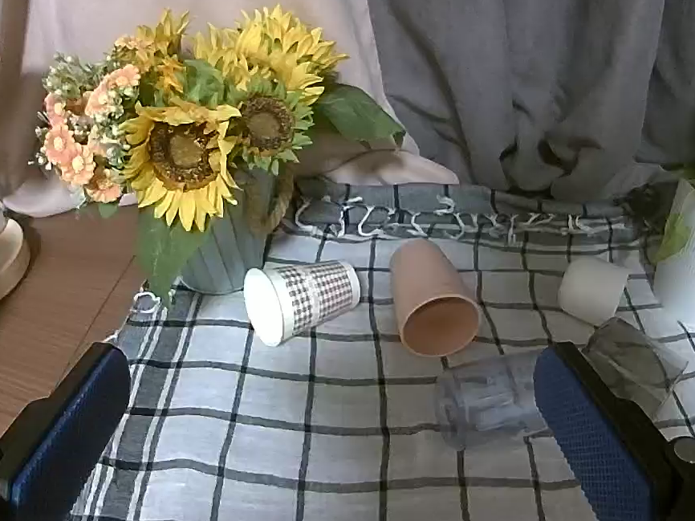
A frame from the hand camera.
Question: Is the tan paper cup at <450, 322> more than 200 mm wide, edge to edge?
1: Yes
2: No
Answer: 2

